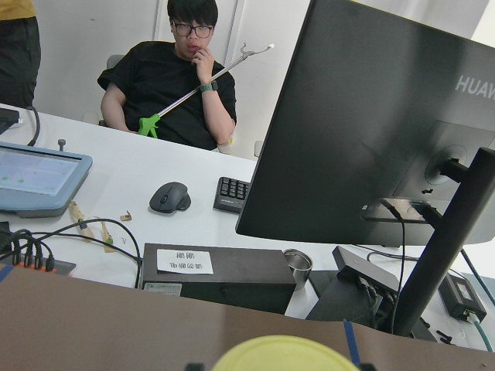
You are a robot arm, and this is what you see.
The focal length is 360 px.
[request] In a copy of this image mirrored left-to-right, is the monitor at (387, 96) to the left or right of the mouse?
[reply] left
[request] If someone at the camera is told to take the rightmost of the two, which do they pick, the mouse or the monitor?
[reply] the monitor
